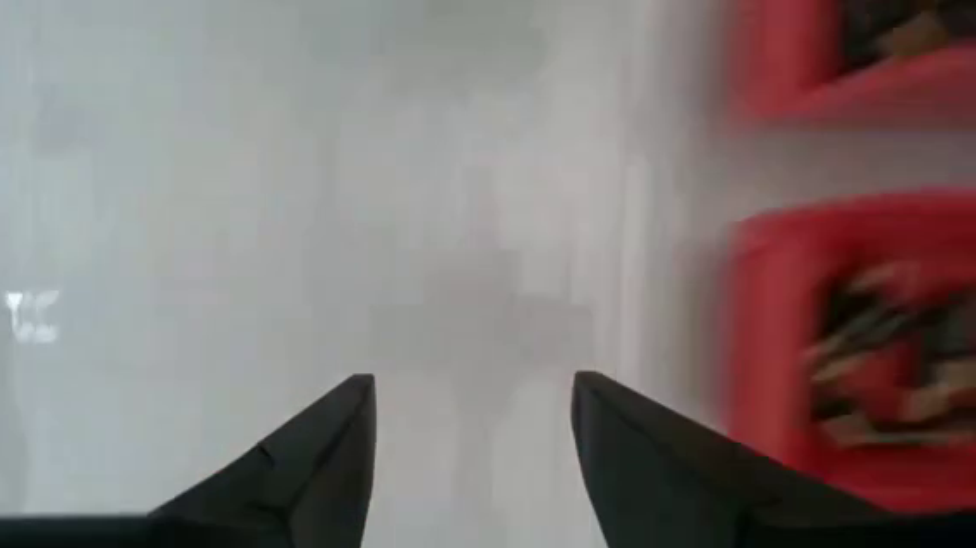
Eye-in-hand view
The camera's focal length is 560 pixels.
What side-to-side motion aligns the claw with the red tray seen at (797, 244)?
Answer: 11.5cm right
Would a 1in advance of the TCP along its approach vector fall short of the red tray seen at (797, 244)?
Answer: yep
